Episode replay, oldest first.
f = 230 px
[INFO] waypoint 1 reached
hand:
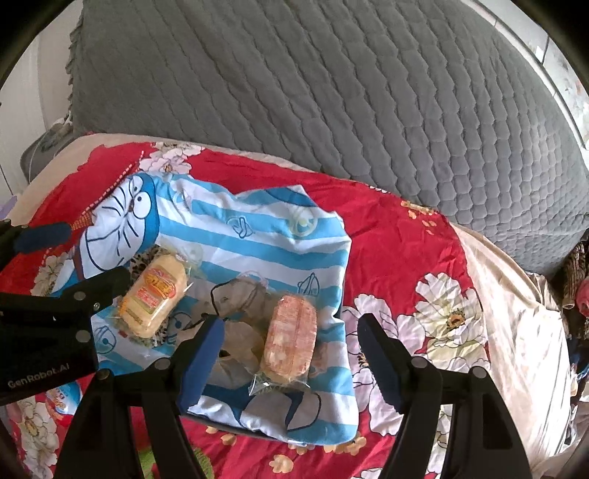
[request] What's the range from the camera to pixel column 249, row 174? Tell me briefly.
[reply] I'd say 13.5 inches.
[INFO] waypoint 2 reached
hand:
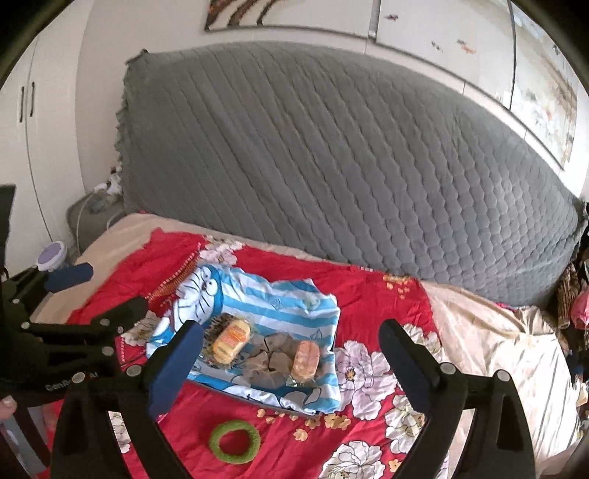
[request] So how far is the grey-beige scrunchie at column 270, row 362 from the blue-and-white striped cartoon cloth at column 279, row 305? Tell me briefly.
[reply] roughly 5.3 inches
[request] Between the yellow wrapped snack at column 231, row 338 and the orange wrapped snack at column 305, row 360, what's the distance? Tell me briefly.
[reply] About 4.9 inches, straight-line.
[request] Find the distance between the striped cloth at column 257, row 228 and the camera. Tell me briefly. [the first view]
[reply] It's about 10.0 inches away.
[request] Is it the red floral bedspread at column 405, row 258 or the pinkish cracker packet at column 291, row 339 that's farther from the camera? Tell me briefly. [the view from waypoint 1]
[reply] The red floral bedspread sits farther back.
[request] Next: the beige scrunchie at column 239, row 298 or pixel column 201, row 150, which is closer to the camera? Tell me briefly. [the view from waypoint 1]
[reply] That would be the beige scrunchie at column 239, row 298.
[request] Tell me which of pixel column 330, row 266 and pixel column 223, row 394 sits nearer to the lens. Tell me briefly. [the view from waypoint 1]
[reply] pixel column 223, row 394
